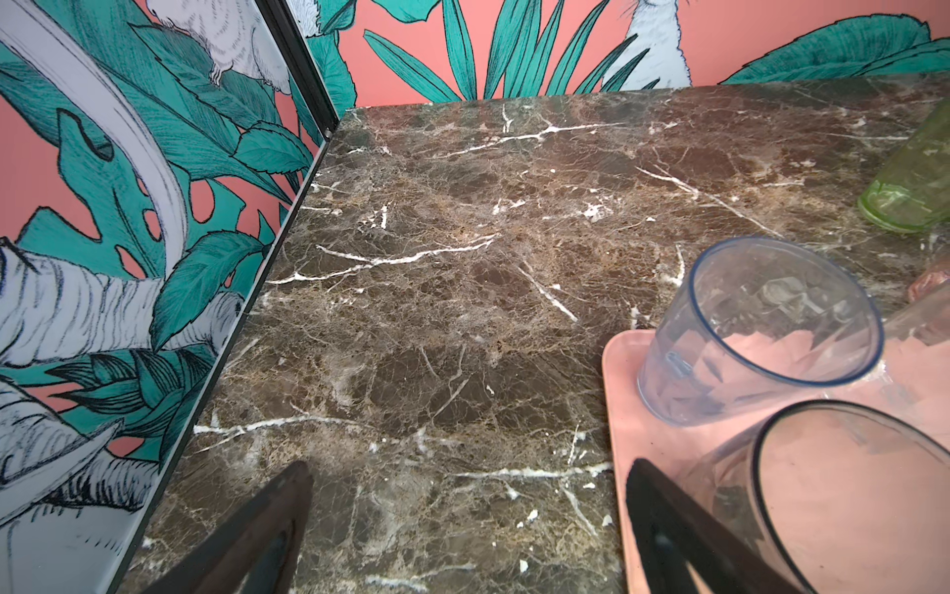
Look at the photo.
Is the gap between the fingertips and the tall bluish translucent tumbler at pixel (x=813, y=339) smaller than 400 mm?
Yes.

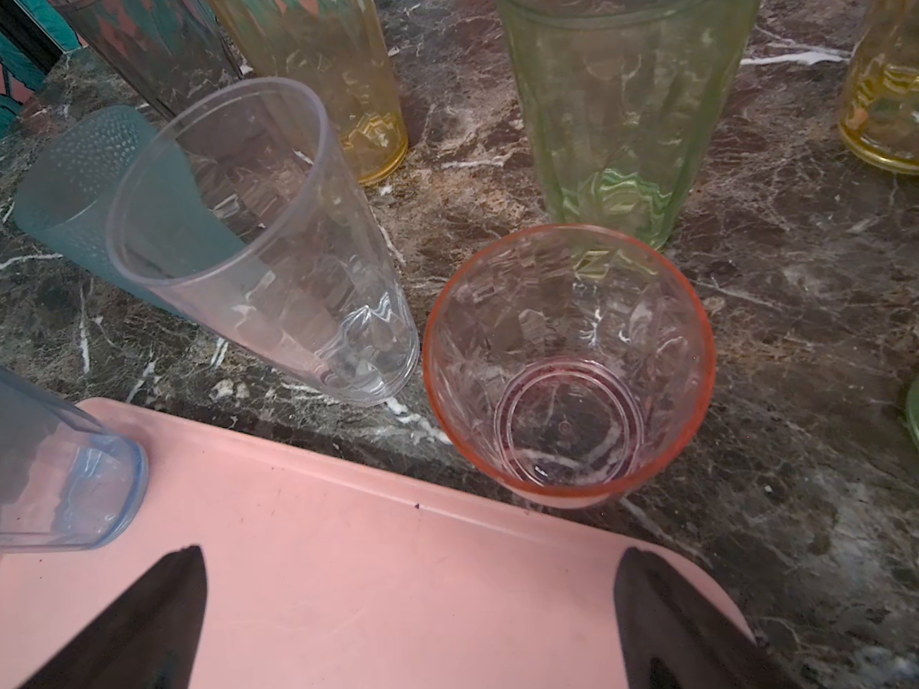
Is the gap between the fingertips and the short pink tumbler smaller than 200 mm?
Yes.

